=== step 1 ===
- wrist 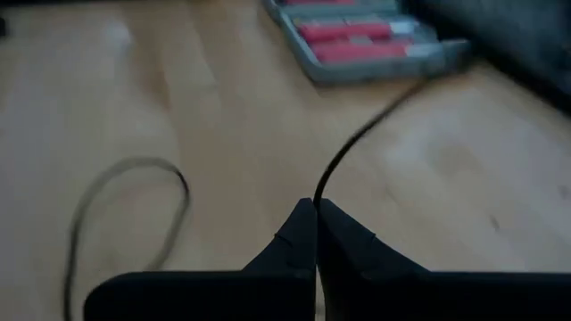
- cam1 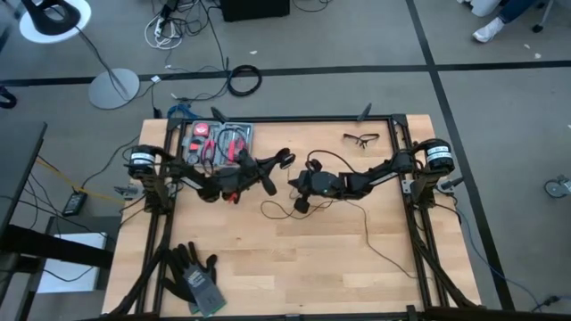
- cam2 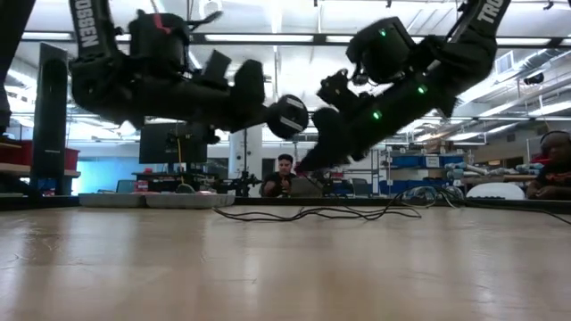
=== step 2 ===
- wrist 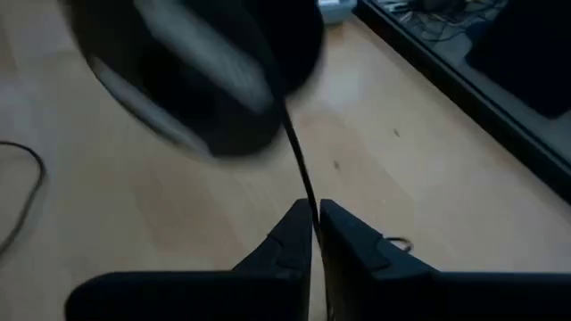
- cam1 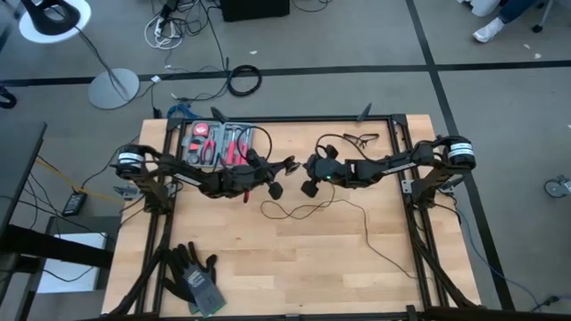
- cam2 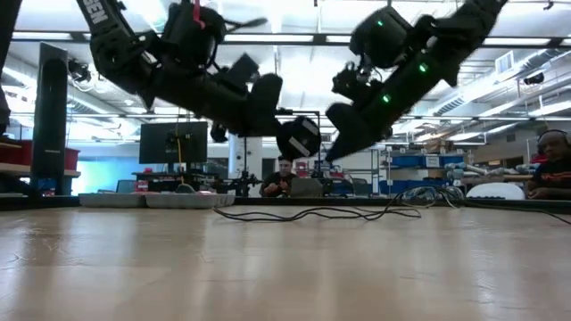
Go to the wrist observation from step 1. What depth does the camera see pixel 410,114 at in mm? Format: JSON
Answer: {"value_mm": 259}
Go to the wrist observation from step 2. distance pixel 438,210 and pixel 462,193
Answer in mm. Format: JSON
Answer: {"value_mm": 33}
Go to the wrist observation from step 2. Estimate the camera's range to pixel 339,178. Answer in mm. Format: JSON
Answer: {"value_mm": 224}
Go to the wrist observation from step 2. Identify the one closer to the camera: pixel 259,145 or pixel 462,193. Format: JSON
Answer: {"value": "pixel 259,145"}
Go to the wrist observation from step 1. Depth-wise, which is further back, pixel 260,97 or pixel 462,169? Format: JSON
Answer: {"value": "pixel 260,97"}
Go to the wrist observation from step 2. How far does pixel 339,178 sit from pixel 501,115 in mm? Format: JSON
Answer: {"value_mm": 179}
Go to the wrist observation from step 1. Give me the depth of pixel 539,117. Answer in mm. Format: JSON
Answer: {"value_mm": 268}
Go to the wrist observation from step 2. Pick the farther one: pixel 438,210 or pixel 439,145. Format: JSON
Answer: {"value": "pixel 439,145"}
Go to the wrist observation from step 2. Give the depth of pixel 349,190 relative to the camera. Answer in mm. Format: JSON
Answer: {"value_mm": 220}
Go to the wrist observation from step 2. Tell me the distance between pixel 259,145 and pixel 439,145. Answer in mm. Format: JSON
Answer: {"value_mm": 229}
